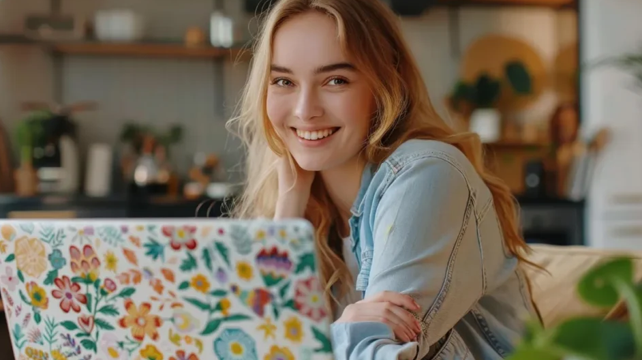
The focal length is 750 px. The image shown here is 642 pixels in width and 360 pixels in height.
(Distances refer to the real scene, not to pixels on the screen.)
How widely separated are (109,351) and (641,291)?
432 millimetres

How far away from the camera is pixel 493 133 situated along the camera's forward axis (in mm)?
4354

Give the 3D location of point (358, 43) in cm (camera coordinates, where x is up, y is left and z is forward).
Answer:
(22, -6, 124)

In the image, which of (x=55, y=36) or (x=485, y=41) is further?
(x=485, y=41)

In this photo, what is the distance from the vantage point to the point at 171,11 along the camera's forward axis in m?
4.28

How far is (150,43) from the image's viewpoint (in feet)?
13.0

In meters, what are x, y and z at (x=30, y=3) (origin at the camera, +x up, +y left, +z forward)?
(0.98, 1.60, 4.11)

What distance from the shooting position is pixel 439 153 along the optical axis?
1098 mm

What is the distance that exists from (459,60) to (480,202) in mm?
3576

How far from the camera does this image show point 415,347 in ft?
2.88

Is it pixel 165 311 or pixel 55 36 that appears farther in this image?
pixel 55 36

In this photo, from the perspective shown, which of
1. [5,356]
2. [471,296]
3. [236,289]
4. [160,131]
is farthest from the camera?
[160,131]

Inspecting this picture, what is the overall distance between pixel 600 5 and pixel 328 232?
11.1 ft

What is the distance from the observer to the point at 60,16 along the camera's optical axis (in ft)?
12.7

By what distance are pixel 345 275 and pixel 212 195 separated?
260 centimetres

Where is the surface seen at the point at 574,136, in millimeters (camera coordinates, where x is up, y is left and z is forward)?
(258, -1511, 4490)

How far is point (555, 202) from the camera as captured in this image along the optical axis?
4027mm

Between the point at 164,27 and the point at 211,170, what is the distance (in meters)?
0.88

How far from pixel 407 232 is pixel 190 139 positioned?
11.2 ft

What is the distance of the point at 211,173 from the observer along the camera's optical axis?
13.6 ft

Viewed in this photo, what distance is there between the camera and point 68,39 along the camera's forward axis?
3862 mm

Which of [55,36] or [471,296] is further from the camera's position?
[55,36]

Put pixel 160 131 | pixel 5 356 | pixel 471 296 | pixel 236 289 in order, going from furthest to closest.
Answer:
pixel 160 131
pixel 5 356
pixel 471 296
pixel 236 289
